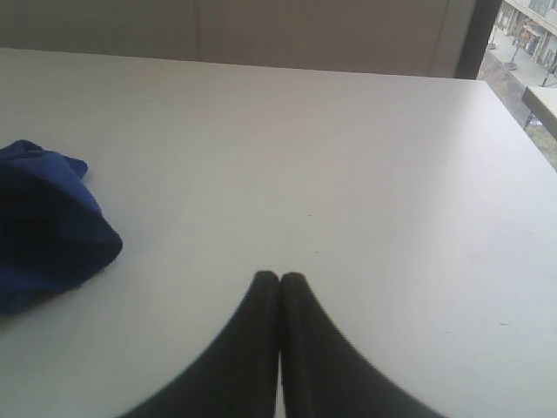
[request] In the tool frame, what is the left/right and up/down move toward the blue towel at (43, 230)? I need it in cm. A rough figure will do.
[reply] left by 17, down by 7
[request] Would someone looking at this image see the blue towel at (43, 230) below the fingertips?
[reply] no
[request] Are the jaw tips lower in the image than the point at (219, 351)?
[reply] no
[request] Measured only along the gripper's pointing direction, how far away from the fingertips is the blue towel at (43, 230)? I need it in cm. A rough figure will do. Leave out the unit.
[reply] 19
